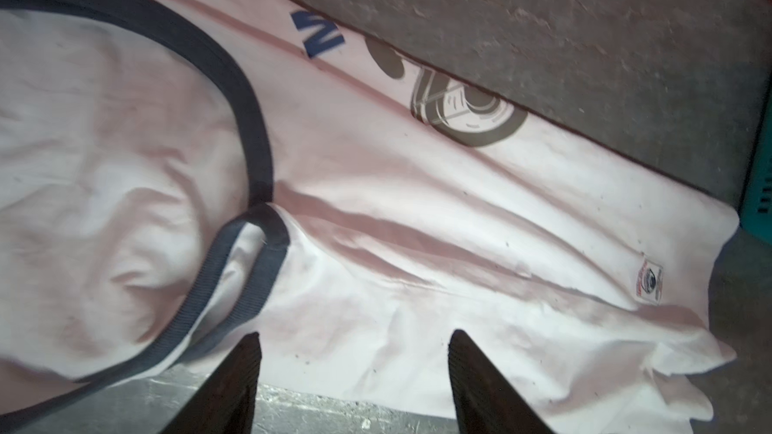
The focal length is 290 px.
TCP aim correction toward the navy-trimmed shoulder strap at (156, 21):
Left 11 centimetres / up 9 centimetres
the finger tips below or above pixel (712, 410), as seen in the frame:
Above
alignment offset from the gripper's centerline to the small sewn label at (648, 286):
Right 29 centimetres / down 13 centimetres
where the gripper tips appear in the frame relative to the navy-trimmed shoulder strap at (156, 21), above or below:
Below
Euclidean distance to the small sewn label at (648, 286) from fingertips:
35 centimetres
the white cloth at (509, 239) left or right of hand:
Right
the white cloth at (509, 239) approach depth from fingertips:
13 centimetres
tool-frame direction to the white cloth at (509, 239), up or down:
Down
